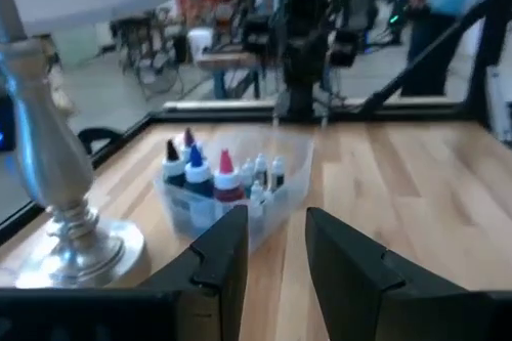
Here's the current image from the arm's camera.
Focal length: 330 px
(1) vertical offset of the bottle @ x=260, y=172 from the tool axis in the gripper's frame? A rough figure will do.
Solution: 12 centimeters down
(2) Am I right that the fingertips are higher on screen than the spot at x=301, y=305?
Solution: yes
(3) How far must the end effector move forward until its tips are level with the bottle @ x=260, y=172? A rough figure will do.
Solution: 37 centimeters
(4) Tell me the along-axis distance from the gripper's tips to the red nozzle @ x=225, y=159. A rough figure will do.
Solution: 24 centimeters
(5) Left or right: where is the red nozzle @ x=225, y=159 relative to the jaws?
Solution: left
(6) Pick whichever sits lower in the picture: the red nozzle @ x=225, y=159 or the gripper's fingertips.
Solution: the gripper's fingertips
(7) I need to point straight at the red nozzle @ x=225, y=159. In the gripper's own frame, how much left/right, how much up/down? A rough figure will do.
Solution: 4 centimeters left / 6 centimeters down
